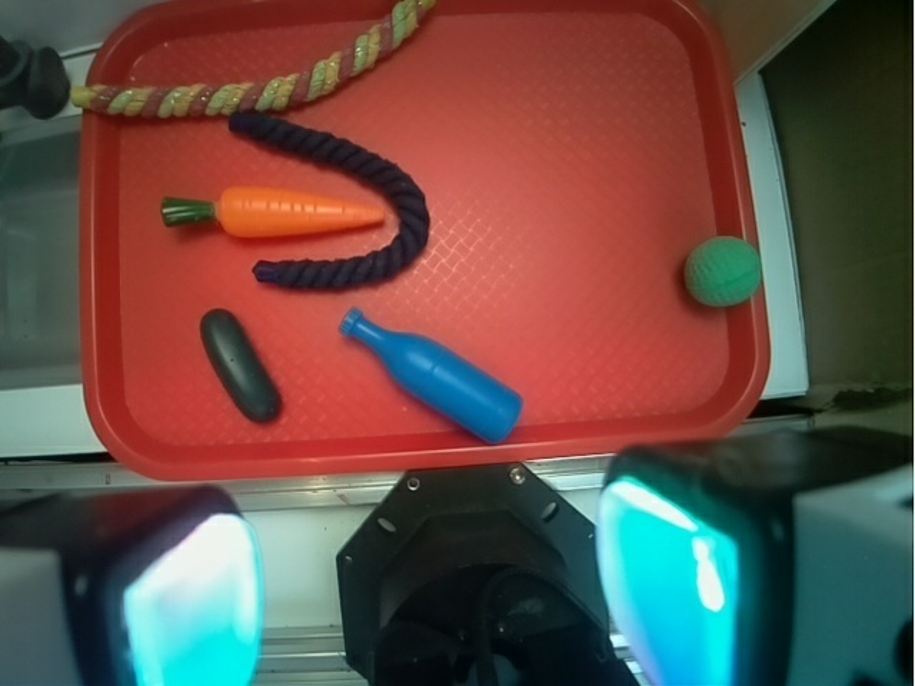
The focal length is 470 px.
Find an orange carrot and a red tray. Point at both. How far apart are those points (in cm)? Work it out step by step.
Orange carrot: at (279, 215), depth ≈ 26.8 cm
Red tray: at (572, 172), depth ≈ 29.2 cm
Difference across the image ≈ 17.8 cm
Depth difference = 29.2 - 26.8 = 2.4 cm
Distance = sqrt(difference across the image^2 + depth difference^2) = sqrt(17.8^2 + 2.4^2) = 18.0 cm
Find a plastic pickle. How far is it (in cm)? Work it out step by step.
Position in the image: (239, 366)
Edges: (209, 313), (269, 422)
Size in pixels = sqrt((269 - 209)^2 + (422 - 313)^2) = 124 px
Physical size ≈ 7.2 cm
Depth = focal length * physical size / size in pixels = 470 * 7.2 / 124 = 27.3 cm
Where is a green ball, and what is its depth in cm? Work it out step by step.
Position in the image: (722, 270)
Edges: (685, 272), (761, 272)
Size in pixels = 761 - 685 = 76 px
Physical size ≈ 4.1 cm
Depth = focal length * physical size / size in pixels = 470 * 4.1 / 76 = 25.4 cm
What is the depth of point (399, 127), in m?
0.29
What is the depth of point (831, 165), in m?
0.26
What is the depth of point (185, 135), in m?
0.28
